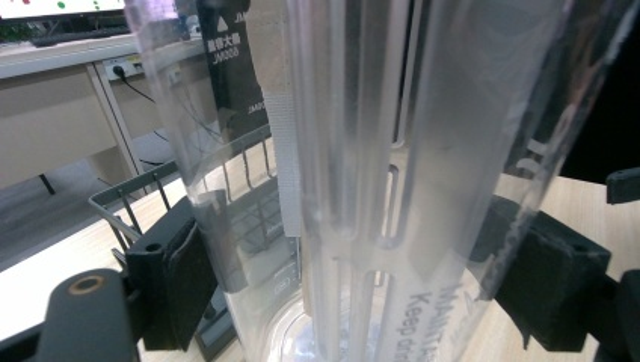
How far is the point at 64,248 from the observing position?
34.7cm

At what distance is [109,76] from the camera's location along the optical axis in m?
1.352

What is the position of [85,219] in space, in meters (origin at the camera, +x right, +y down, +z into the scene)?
(-1.125, 0.183, 1.556)

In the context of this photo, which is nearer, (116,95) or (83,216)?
(116,95)

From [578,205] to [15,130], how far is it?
1632 mm

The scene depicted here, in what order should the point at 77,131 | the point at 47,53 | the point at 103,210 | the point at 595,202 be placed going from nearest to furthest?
the point at 103,210, the point at 595,202, the point at 47,53, the point at 77,131

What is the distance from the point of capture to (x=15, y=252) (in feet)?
4.536

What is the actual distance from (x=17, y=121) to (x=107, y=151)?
41.3cm

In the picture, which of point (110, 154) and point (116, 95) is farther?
point (110, 154)

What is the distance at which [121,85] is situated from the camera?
1.398 metres

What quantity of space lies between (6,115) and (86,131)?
0.247 meters

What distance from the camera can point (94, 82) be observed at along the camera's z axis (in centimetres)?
131.9

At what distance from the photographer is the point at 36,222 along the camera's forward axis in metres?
1.561

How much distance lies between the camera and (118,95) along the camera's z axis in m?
1.404

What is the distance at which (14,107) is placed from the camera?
3.821 ft

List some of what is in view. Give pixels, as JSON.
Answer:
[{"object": "transparent wall", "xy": [363, 187]}]

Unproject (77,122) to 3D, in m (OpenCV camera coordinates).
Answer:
(-0.990, -0.239, 1.326)

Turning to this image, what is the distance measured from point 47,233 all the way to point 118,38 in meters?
0.937
